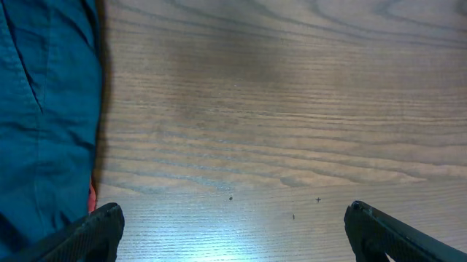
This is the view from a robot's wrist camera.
| the navy garment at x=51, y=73 L/R of the jaws | left |
| the navy garment distance along gripper axis (centimeters) | 15.5 |
